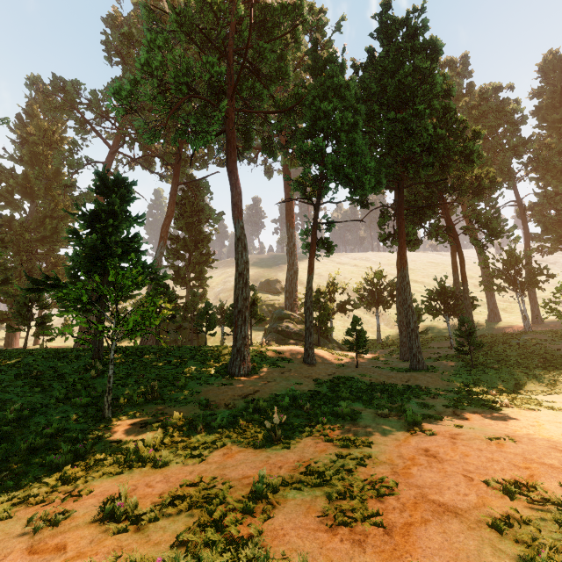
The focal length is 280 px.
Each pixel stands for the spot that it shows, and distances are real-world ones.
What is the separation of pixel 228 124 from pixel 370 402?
58.8 ft

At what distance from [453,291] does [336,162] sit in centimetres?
2016

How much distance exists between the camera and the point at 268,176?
4634 centimetres

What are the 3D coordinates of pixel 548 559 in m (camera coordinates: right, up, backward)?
(2.98, -3.10, -3.13)

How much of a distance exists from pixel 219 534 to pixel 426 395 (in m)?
14.0

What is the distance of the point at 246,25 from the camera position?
1745 cm

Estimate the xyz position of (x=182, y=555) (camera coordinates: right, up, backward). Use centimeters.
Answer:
(-131, -365, -374)

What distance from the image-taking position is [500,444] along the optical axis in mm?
6910

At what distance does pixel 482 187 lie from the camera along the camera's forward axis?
80.7 ft

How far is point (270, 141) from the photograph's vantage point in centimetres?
2230

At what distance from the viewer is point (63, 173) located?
42.0 m

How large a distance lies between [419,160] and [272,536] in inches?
1046

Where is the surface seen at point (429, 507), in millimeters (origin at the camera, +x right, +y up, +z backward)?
(2400, -3646, -4531)

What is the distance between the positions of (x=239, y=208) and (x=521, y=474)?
15.7 m

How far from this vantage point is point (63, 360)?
51.0 ft

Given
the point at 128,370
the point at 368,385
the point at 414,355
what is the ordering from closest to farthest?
the point at 128,370
the point at 368,385
the point at 414,355

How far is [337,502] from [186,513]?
2.59m

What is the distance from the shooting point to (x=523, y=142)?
3069 cm

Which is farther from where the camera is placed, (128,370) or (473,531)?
(128,370)

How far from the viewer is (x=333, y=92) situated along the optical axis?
1955cm

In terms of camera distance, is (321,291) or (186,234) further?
(186,234)

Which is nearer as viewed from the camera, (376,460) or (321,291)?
(376,460)

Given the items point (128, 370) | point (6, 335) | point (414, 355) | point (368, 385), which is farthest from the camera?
point (6, 335)
